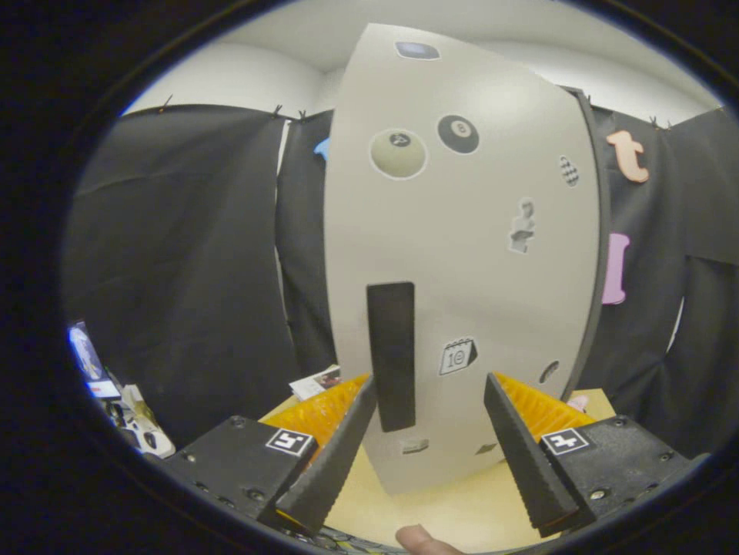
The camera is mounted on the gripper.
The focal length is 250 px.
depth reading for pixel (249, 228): 1003 millimetres.
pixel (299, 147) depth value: 1064 millimetres.
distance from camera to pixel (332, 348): 1100 millimetres.
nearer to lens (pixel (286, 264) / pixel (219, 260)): Pixel (219, 260).
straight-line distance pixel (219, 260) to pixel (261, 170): 493 millimetres.
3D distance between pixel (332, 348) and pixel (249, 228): 710 millimetres.
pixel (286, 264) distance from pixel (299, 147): 653 millimetres.
